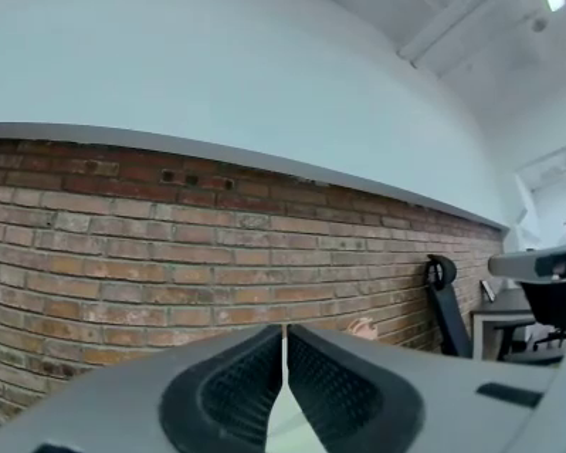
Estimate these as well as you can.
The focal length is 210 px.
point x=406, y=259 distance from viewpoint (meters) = 0.960
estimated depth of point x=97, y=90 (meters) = 0.419
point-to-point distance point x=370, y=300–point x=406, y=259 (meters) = 0.319
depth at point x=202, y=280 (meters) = 0.580
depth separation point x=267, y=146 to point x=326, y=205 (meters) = 0.218
